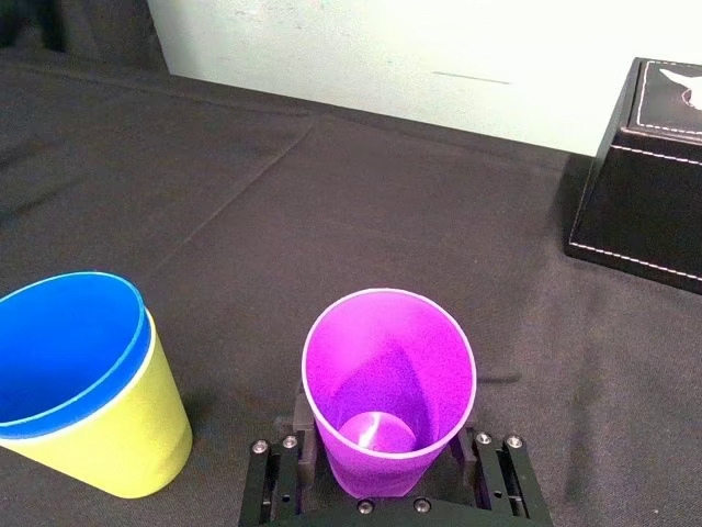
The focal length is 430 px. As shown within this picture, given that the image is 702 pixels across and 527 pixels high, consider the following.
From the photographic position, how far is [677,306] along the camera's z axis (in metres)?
0.269

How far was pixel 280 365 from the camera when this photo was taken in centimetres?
24.6

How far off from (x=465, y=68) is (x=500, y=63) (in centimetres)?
5.3

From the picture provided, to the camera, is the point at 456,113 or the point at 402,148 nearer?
the point at 402,148

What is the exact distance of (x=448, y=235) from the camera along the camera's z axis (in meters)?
0.323

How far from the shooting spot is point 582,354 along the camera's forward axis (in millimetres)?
246

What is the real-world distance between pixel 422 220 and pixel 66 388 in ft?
0.822

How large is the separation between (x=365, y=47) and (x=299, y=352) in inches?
24.18

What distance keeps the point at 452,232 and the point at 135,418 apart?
0.798 feet

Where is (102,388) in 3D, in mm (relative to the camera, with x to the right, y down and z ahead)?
(-80, 37, 136)

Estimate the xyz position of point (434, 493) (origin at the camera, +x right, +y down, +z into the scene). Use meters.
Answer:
(0.035, 0.099, 0.190)

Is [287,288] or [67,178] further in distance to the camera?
[67,178]

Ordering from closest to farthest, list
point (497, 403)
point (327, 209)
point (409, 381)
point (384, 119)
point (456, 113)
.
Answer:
point (409, 381) → point (497, 403) → point (327, 209) → point (384, 119) → point (456, 113)

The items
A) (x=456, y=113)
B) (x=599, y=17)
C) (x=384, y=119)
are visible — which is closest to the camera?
(x=384, y=119)

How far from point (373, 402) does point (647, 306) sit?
192 mm

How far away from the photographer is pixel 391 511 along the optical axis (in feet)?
0.388

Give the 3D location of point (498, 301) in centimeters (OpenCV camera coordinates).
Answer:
(9.1, 2.0, 27.6)

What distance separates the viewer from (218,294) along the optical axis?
0.286 meters

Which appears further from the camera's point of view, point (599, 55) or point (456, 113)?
point (456, 113)

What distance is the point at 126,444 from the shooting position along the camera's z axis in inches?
6.22

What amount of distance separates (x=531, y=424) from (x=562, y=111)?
1.819 ft

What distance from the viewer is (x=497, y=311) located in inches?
10.64

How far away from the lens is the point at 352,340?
0.582ft
